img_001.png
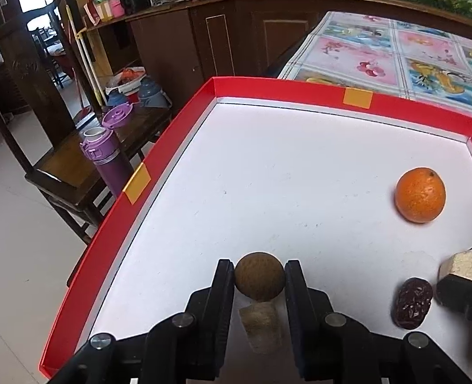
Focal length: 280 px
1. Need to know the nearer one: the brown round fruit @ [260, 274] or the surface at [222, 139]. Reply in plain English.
The brown round fruit @ [260, 274], by the look of it.
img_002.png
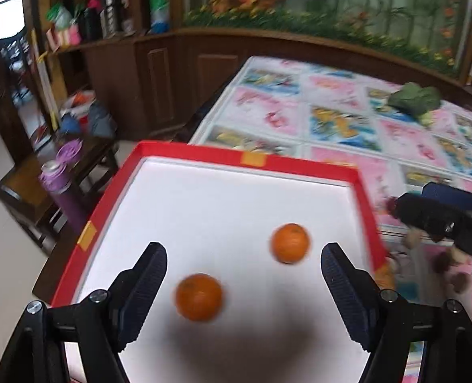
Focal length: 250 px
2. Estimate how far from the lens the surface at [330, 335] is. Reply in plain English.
I'd say 0.16 m.
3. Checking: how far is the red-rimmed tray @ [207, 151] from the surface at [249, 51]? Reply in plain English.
Estimated: 1.16 m.
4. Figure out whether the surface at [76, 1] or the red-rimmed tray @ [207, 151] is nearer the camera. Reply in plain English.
The red-rimmed tray @ [207, 151] is the nearer one.
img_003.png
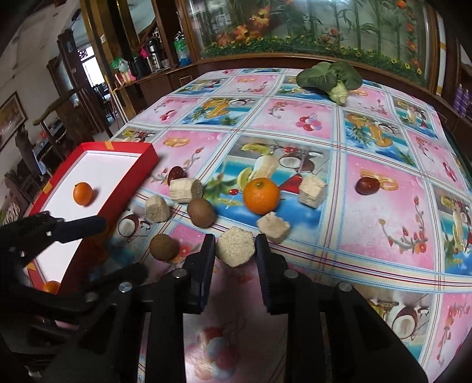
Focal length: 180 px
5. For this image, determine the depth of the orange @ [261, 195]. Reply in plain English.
About 0.14 m.
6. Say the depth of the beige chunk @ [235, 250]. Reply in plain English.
0.11 m or so.
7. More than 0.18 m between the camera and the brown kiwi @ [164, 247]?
no
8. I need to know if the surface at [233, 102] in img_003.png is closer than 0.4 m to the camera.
yes
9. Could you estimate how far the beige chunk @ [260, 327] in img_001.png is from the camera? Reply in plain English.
I'd estimate 0.11 m.
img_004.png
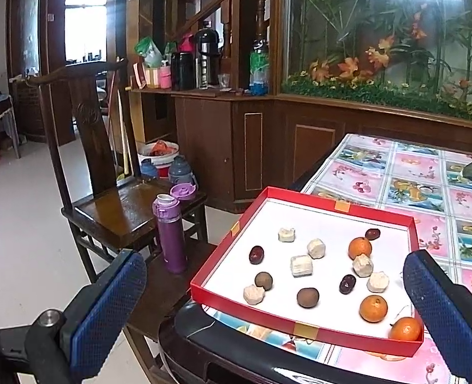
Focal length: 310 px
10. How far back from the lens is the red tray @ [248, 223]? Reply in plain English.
Approximately 0.48 m.
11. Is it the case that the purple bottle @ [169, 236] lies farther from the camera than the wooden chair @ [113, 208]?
no
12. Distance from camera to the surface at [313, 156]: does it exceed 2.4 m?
no
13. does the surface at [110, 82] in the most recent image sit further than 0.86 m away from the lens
yes
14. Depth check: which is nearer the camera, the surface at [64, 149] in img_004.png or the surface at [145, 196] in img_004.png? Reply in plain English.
Looks like the surface at [145, 196] in img_004.png.
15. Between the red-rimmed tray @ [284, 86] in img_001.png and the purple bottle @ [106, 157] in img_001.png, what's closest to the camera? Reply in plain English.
the red-rimmed tray
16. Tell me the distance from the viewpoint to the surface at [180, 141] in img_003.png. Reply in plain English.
Its depth is about 0.27 m.
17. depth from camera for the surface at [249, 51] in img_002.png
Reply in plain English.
1.19 m.
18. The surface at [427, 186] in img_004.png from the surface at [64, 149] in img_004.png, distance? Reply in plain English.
About 3.63 m, straight-line.
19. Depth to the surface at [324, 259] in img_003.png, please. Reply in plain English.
That's 0.12 m.
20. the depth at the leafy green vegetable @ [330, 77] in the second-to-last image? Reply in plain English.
About 0.26 m from the camera.
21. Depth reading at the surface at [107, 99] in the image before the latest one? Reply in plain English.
Around 2.62 m.
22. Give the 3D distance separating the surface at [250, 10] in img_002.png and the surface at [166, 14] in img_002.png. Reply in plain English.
Close to 0.48 m.
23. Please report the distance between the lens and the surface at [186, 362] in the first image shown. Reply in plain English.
About 0.07 m.
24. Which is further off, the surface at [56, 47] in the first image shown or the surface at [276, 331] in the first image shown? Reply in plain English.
The surface at [56, 47] in the first image shown is more distant.
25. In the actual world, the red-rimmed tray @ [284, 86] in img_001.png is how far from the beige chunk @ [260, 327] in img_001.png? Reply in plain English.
Straight line: 0.20 m.
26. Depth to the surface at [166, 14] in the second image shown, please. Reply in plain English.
1.09 m.
